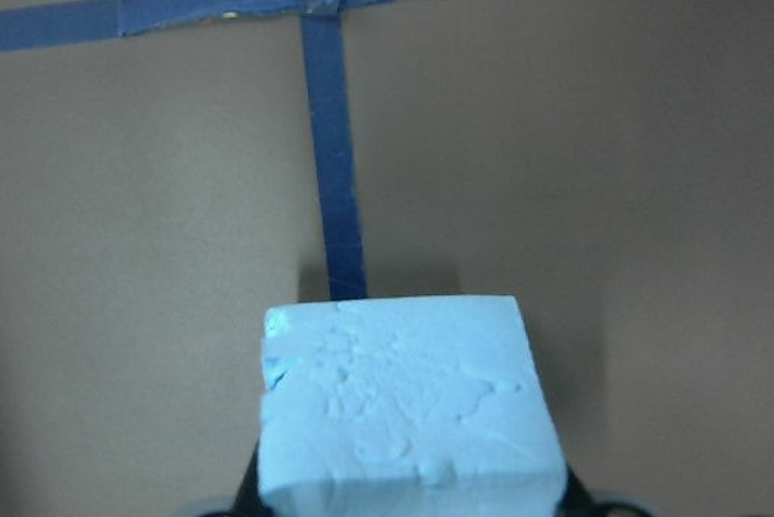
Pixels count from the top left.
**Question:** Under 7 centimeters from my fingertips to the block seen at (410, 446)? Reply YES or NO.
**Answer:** YES

